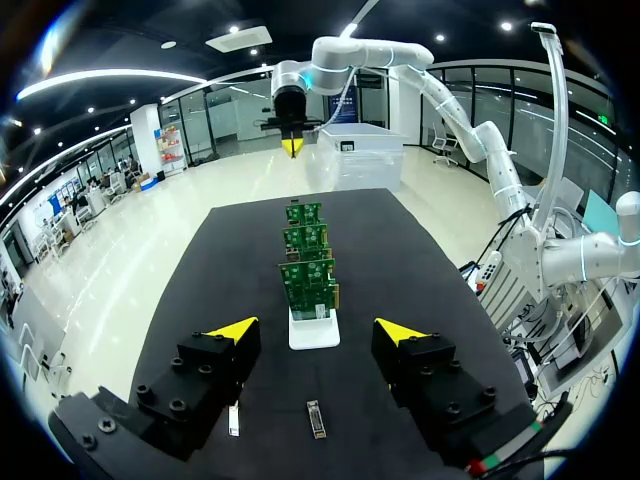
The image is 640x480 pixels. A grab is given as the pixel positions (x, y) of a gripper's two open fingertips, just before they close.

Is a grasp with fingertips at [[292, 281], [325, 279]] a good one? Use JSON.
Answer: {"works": false, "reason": "too_narrow"}

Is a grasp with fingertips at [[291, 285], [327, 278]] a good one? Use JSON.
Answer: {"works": false, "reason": "too_narrow"}

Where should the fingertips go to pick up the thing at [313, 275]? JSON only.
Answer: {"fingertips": [[279, 283], [338, 277]]}

